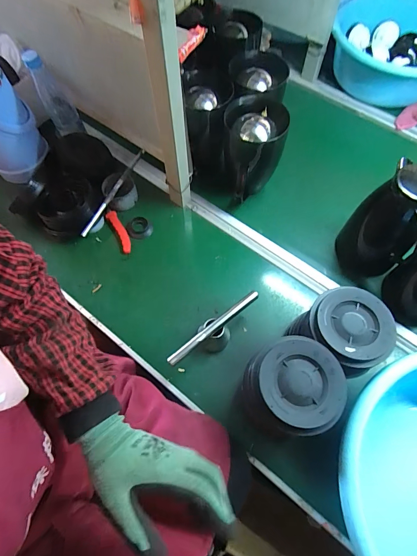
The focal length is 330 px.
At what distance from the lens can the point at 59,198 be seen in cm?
69.7

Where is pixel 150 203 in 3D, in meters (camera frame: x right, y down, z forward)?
(-0.140, -0.177, 0.785)

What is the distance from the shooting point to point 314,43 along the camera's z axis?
2.464 ft

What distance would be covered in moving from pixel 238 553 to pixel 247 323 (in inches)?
14.95

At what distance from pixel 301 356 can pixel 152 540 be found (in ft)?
0.869

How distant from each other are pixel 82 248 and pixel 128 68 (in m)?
0.362

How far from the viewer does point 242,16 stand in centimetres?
67.0

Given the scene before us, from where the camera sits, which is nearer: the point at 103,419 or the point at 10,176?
the point at 103,419

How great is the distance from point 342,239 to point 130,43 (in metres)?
0.509

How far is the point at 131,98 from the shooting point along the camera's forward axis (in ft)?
2.084

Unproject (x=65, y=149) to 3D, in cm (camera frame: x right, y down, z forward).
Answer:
(-32.5, -29.2, 74.7)

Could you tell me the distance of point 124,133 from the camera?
0.733 metres

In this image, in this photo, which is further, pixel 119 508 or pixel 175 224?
pixel 175 224

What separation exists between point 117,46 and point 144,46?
0.073m

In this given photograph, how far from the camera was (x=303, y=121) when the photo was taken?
830 mm

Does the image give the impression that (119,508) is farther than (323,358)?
No

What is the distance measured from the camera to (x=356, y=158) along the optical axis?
2.648 ft

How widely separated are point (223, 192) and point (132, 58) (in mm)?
345

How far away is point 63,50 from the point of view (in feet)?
2.159

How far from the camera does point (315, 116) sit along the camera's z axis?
32.64 inches

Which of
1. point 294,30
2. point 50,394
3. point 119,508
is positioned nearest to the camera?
point 119,508

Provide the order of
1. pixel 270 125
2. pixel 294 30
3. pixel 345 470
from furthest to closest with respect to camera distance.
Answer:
pixel 294 30
pixel 270 125
pixel 345 470

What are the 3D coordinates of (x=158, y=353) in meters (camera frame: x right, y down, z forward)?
(-0.098, 0.146, 0.638)
